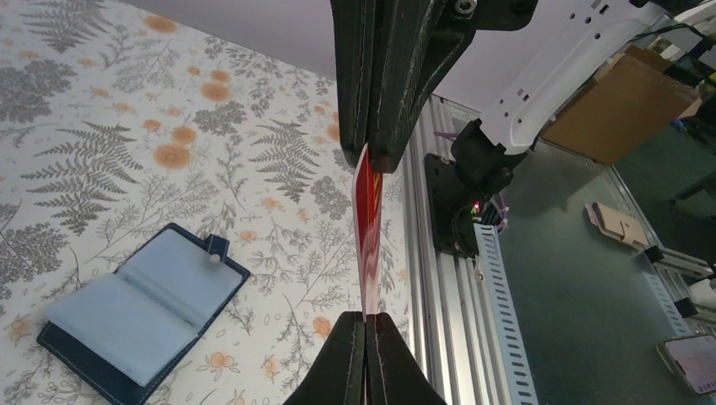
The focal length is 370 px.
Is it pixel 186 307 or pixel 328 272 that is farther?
pixel 328 272

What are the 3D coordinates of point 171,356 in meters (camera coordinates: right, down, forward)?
(-0.155, 0.128, 0.299)

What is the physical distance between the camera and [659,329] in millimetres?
597

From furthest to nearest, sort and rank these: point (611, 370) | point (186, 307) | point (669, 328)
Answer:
point (669, 328) → point (611, 370) → point (186, 307)

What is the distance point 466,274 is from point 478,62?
18.09 inches

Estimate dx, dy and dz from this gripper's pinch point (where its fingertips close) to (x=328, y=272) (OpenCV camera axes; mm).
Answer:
(-39, 49, 334)

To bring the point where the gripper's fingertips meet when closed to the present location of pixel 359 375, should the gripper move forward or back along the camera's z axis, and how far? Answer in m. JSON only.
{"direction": "back", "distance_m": 0.029}

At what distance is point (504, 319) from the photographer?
1.589 feet

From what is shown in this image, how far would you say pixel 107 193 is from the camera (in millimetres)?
385

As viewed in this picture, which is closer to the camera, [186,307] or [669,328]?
[186,307]

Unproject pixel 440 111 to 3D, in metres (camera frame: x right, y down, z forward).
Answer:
(0.169, -0.187, 0.763)

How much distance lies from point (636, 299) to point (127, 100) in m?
0.847

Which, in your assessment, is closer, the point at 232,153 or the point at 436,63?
the point at 436,63

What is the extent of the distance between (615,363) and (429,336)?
0.299 m

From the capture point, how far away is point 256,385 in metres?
0.330

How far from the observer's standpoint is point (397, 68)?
0.277 ft

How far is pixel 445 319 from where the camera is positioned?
0.454 meters

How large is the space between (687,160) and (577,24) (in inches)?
169.65

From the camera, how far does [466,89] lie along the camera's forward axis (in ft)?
2.598

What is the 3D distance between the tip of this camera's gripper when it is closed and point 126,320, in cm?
28.9

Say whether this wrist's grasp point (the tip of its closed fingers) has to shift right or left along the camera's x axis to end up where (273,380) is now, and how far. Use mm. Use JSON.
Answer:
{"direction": "left", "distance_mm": 81}

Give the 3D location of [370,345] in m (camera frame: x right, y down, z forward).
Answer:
(0.002, 0.030, 0.075)

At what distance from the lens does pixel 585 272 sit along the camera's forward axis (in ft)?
2.014

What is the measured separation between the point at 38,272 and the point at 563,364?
0.593m

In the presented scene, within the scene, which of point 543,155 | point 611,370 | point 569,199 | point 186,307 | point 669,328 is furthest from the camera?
point 543,155

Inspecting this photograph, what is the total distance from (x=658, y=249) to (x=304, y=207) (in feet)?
2.286

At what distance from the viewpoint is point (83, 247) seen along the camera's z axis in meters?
0.343
